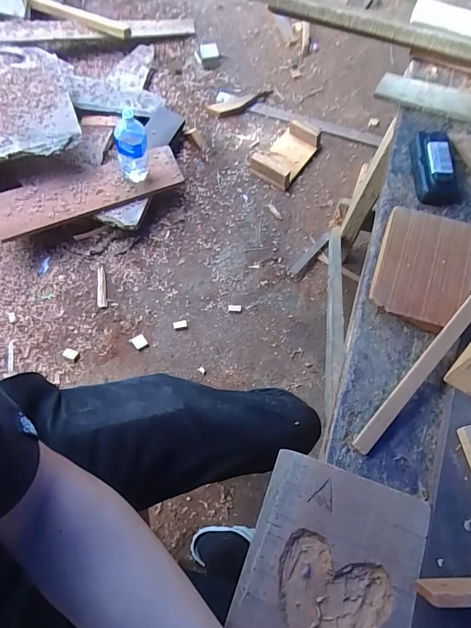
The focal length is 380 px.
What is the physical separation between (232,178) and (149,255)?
413mm

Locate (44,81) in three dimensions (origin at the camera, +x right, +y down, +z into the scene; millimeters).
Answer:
(-591, -715, 1259)

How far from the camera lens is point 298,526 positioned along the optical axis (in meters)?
0.338

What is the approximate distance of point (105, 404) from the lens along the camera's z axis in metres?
0.480

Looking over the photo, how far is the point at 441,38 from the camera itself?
0.572 metres

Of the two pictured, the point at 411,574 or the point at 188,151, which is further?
the point at 188,151

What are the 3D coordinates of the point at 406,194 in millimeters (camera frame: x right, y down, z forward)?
(230, -159, 517)

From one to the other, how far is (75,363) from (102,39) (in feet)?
4.257

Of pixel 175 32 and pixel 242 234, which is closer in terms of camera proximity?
pixel 242 234

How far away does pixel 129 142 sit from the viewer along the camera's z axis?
1.154 metres

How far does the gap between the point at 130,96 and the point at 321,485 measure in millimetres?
1526

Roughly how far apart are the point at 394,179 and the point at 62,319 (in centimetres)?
100.7

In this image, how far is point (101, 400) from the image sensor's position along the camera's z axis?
48.6 cm

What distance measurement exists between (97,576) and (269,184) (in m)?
1.314

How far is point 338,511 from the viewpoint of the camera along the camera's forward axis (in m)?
0.341

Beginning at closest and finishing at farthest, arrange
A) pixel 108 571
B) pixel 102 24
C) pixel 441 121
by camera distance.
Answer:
pixel 108 571
pixel 441 121
pixel 102 24

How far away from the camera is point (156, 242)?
4.238 feet

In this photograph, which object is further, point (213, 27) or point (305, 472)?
point (213, 27)

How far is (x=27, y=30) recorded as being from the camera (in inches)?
58.95

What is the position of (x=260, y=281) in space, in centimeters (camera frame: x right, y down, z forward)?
(8.1, -10.0, 123.0)

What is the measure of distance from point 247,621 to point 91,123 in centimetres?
151.0

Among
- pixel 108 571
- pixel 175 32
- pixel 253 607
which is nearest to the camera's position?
pixel 108 571

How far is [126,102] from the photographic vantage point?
4.807 feet
